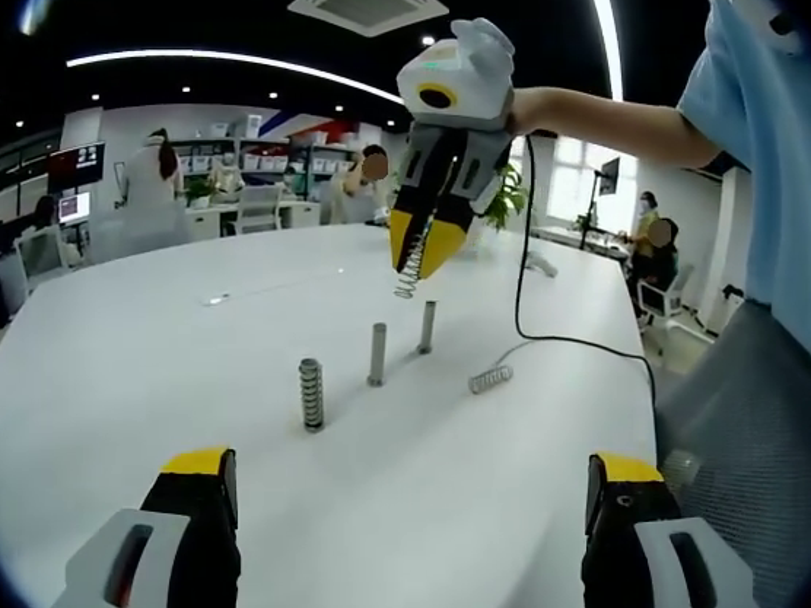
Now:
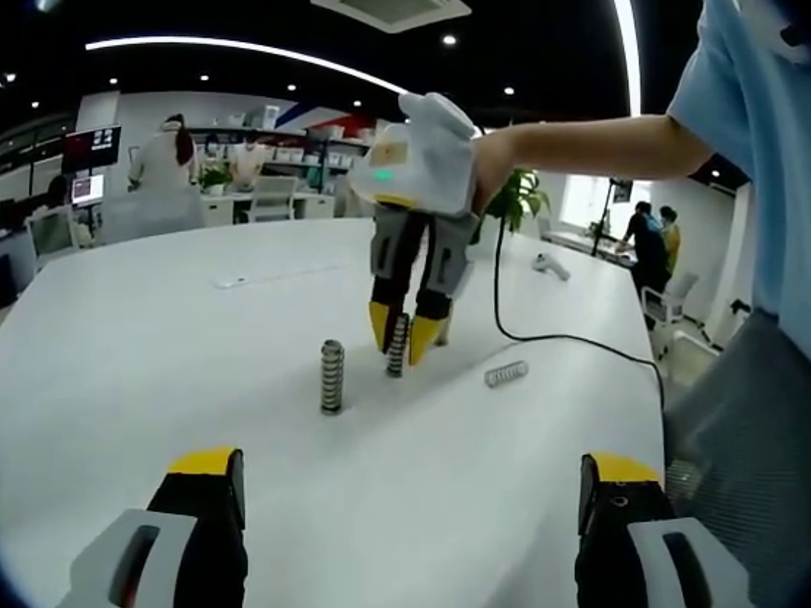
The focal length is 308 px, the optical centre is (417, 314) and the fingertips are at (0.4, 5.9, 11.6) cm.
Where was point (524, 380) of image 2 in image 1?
[509, 384]
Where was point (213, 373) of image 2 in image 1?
[200, 393]
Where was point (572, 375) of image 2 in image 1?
[561, 376]
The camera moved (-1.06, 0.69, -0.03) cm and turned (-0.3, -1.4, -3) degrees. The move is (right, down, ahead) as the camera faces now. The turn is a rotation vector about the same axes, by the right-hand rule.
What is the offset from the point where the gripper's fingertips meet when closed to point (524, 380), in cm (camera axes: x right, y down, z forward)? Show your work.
In image 1: (509, 384)
Lens distortion: small
With the camera's turn undone = (509, 384) rotated by (0.3, 1.4, 3) degrees = (513, 388)
Parallax in x = 513 - 524 = -11 px
Pixels from centre = 513 - 417 = 96 px
Depth = (focal length × move right - pixels from centre × move ahead) / parallax = (308 × (-1.06) - 96 × (-0.03)) / (-11) = (-326.48 - (-2.88)) / (-11) = -323.6 / (-11) = 29.4 cm
Right of the camera ≈ 10.8 cm
Down from the camera ≈ 6.6 cm
Offset = (right, down, depth) - fingertips = (10.8, 6.6, 29.4) - (0.4, 5.9, 11.6) = (10.4, 0.7, 17.8) cm
Between the fingers? no
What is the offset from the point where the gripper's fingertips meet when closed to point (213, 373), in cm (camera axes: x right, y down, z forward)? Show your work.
In image 1: (200, 393)
Lens distortion: too large to triangulate
Depth ≈ 22.5 cm
Right of the camera ≈ -17.9 cm
Down from the camera ≈ 5.2 cm
Offset = (right, down, depth) - fingertips = (-17.9, 5.2, 22.5) - (0.4, 5.9, 11.6) = (-18.3, -0.7, 10.9) cm
Between the fingers? no
